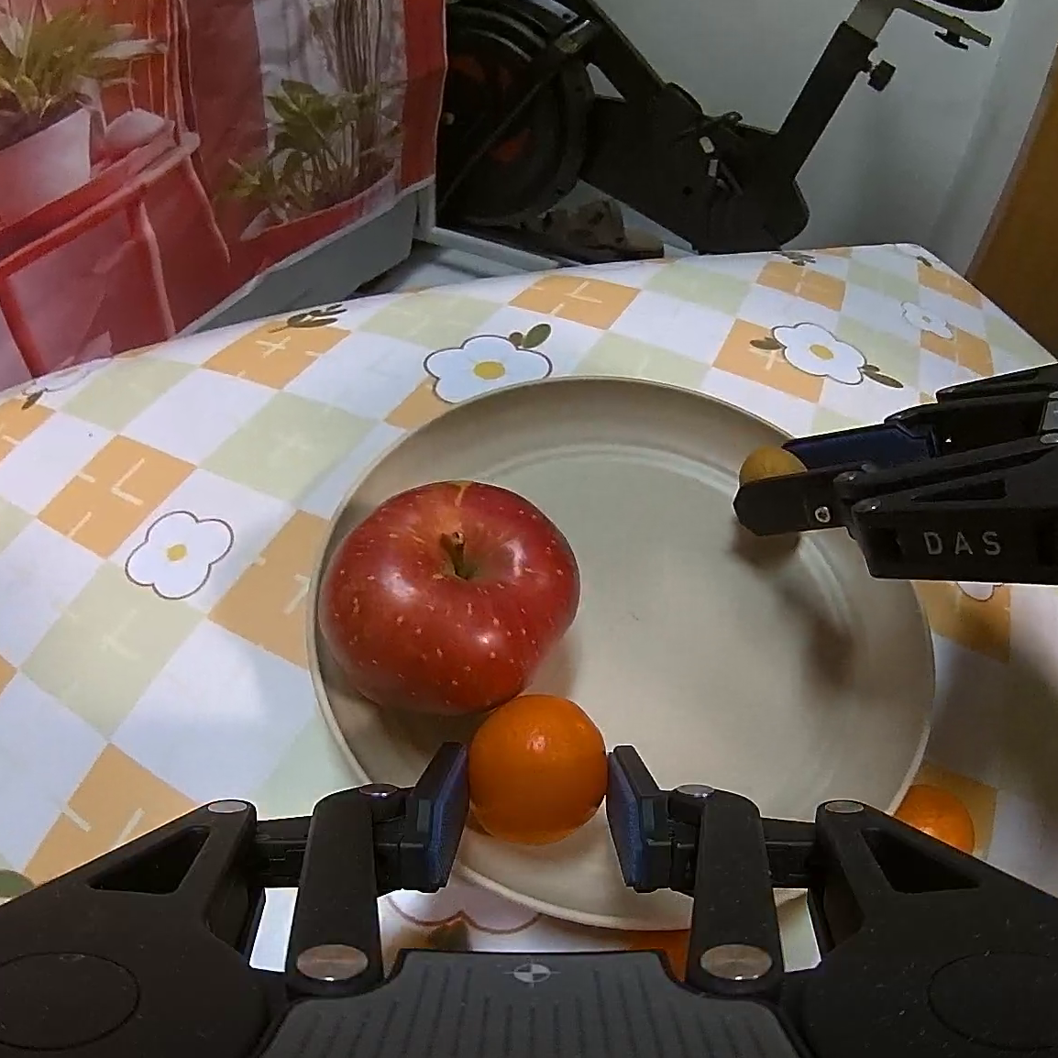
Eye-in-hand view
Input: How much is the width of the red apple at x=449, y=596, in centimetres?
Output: 5.8 centimetres
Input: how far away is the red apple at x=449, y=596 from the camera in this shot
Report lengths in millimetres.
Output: 162 millimetres
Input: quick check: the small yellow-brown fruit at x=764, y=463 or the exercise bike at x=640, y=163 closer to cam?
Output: The small yellow-brown fruit
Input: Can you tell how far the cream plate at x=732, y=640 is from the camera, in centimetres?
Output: 22.4 centimetres
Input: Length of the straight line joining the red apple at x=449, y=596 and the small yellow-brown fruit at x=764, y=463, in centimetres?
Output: 12.8 centimetres
